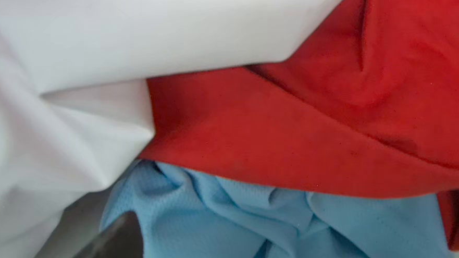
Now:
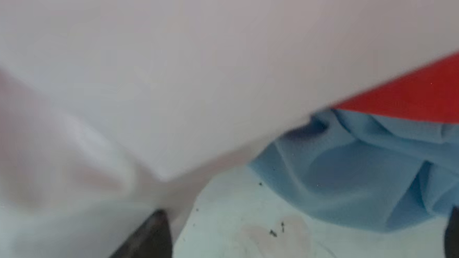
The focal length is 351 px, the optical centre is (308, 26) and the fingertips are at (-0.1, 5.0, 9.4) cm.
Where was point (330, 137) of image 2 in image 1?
[182, 201]
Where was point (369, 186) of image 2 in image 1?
out of view
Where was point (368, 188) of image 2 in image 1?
out of view
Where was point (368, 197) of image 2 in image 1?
out of view
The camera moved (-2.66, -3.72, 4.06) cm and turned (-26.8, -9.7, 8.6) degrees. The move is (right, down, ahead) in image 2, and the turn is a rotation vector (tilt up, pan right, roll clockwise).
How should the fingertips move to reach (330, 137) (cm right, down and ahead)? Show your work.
Same point in image 1: (182, 201)
Lens distortion: small
Corrected for the turn = (182, 201) rotated by (26.8, 9.7, -8.6) degrees = (268, 31)
Shift in y = 31 - 137 = -106 px
Pixels from centre = 31 - 26 = 5 px
Depth = (focal length × move down - pixels from centre × move ahead) / shift = (351 × (-3.72) - 5 × 4.06) / (-106) = (-1305.72 - 20.3) / (-106) = -1326.02 / (-106) = 12.5 cm
Right of the camera ≈ 0.8 cm
Down from the camera ≈ 3.7 cm
From the fingertips = (right, down, depth) - fingertips = (0.8, 3.7, 12.5) - (-0.1, 5.0, 9.4) = (0.9, -1.3, 3.1) cm
Would the fingertips close on that exact spot? no
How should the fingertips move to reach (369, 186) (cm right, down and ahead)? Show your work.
Same point in image 1: out of view, so can't triangulate
Estimated depth ≈ 12.3 cm
Right of the camera ≈ 2.1 cm
Down from the camera ≈ 5.3 cm
From the fingertips = (right, down, depth) - fingertips = (2.1, 5.3, 12.3) - (-0.1, 5.0, 9.4) = (2.2, 0.3, 2.9) cm
Would the fingertips close on that exact spot? no
